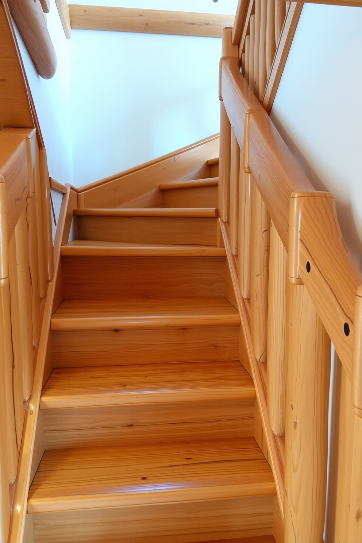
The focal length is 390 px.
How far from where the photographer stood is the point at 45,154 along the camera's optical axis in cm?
143

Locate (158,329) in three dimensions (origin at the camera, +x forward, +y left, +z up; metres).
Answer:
(1.40, 0.08, -0.21)

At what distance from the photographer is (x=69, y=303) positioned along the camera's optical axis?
5.19ft

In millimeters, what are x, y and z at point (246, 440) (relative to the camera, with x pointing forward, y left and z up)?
(1228, -207, -535)

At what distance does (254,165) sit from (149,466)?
0.90 metres

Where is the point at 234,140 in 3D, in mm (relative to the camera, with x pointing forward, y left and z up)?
(1527, -212, 517)

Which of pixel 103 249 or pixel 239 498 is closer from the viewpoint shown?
pixel 239 498

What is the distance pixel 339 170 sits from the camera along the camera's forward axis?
32.4 inches

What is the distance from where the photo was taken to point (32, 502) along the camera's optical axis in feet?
3.16

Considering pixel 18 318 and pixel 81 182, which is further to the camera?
pixel 81 182

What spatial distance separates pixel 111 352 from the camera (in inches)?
54.7

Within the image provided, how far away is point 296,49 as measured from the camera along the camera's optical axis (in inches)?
40.4

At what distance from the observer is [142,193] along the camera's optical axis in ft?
8.58

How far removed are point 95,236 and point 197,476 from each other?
1.41 m

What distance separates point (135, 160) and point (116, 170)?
0.15 metres

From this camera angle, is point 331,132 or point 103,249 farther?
point 103,249

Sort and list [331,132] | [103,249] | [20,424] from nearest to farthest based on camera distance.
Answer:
[331,132] < [20,424] < [103,249]

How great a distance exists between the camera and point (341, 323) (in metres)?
0.63

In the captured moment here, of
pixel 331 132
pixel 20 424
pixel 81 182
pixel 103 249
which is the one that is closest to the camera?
pixel 331 132

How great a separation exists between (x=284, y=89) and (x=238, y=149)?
0.38 metres

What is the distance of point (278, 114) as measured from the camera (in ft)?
3.82

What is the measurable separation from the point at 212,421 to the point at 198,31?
8.75 feet

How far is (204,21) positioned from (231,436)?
2.77m
